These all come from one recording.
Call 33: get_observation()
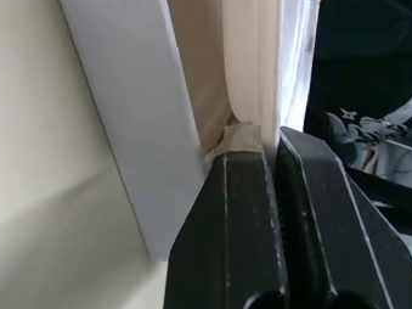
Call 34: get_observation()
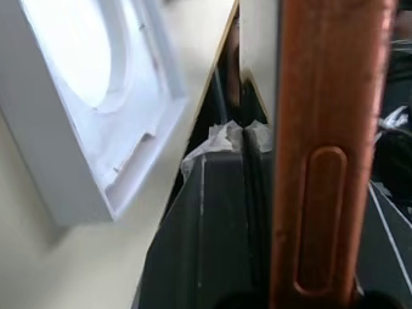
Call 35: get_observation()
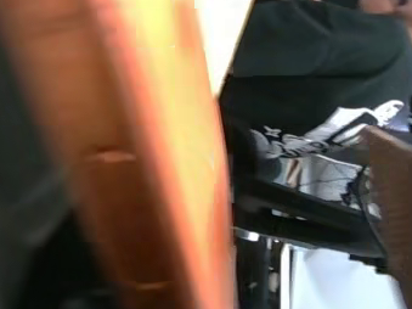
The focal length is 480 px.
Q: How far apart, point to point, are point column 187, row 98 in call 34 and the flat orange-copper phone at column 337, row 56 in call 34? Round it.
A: 0.23 m
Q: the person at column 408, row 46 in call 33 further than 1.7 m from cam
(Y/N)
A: N
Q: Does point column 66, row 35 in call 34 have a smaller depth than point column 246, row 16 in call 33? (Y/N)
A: N
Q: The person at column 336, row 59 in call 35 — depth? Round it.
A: 0.89 m
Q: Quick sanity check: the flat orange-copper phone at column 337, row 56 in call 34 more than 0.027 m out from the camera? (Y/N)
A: Y
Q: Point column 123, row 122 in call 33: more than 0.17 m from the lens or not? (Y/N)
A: N
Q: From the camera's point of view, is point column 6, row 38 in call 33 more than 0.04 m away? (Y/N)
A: Y
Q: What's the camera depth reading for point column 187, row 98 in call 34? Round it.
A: 0.28 m
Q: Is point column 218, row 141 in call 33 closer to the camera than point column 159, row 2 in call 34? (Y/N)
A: Y
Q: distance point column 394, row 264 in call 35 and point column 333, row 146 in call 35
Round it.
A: 0.90 m
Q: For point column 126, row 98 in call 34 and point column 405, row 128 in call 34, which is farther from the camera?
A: point column 405, row 128 in call 34
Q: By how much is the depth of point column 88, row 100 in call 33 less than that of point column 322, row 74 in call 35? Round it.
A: 0.80 m
